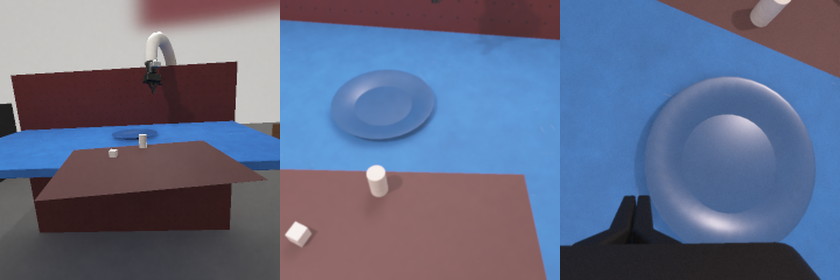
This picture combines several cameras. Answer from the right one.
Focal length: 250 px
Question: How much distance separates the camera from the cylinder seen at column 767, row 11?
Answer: 33.3 cm.

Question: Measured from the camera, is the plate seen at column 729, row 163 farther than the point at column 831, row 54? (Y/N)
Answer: N.

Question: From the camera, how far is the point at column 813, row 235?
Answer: 34.8 cm.

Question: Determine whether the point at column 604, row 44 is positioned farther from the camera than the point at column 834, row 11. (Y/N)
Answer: N.

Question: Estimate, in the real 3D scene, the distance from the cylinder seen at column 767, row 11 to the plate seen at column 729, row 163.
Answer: 19.5 cm.

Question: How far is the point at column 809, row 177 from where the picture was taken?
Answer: 33.9 cm.

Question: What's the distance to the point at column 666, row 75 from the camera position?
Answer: 31.7 cm.

